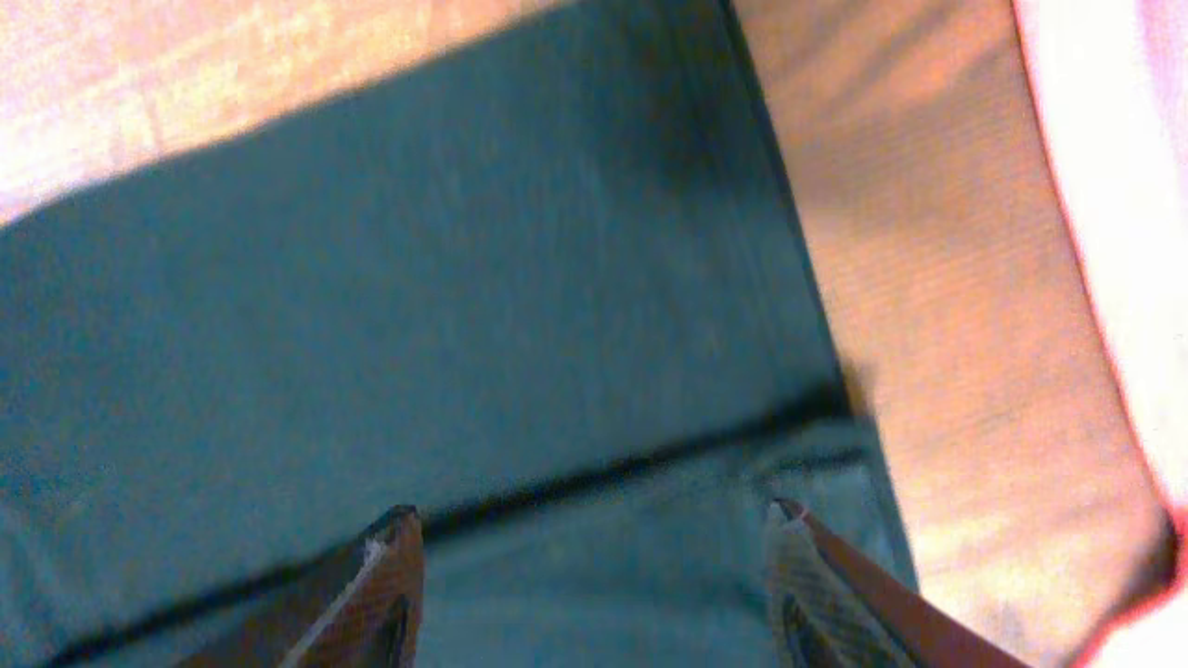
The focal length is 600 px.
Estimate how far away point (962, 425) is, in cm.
21.2
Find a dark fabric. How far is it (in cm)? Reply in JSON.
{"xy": [448, 294], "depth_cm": 24.2}
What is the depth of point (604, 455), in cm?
23.5
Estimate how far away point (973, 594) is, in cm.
21.4
